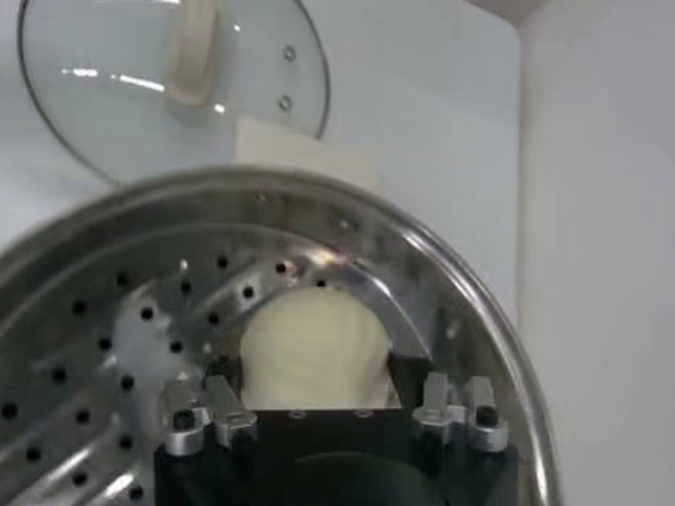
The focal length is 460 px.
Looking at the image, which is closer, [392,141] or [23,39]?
[23,39]

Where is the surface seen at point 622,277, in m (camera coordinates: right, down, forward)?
(0.263, 0.023, 0.447)

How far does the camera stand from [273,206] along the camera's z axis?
0.780 feet

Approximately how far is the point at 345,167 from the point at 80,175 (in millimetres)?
255

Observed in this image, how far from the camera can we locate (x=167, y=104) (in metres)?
0.415

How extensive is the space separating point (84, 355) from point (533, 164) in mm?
538

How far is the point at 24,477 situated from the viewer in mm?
194

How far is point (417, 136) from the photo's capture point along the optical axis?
53.2 centimetres

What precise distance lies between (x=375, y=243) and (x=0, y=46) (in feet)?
1.207

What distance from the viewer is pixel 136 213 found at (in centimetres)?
22.1

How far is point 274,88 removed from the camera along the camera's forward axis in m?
0.466

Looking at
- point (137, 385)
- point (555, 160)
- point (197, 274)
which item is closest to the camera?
point (137, 385)

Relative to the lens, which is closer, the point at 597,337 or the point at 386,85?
the point at 597,337

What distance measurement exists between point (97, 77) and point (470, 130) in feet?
1.347

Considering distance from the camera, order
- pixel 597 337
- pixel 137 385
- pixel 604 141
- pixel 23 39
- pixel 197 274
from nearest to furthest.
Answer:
pixel 137 385
pixel 197 274
pixel 23 39
pixel 597 337
pixel 604 141

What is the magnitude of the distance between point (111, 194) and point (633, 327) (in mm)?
440

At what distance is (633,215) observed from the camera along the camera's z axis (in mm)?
452

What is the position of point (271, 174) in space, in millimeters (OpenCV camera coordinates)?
(-30, -35, 204)

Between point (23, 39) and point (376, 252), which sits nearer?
point (376, 252)

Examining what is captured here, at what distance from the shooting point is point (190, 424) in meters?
0.142

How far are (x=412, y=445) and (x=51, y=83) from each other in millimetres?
411

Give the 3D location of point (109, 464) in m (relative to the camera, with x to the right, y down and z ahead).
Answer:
(-0.110, 0.102, 0.210)

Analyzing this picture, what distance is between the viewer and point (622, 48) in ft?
1.665
